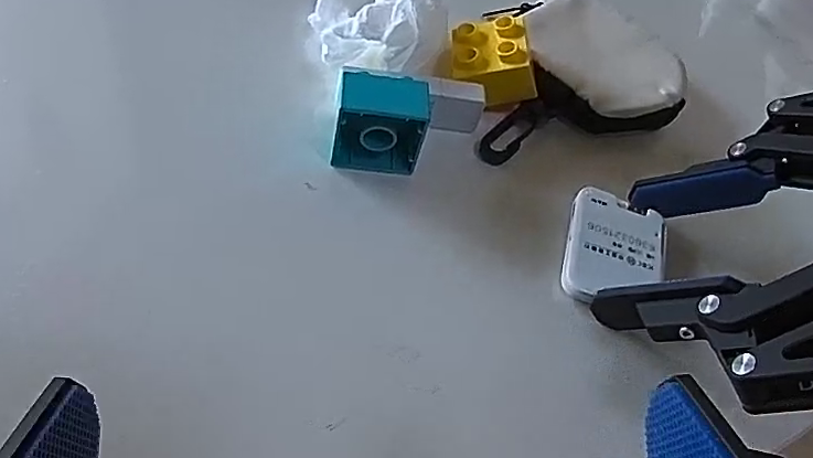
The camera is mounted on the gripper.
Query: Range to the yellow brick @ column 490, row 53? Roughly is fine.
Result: 27 centimeters.
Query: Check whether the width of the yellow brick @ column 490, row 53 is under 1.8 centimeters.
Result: No.
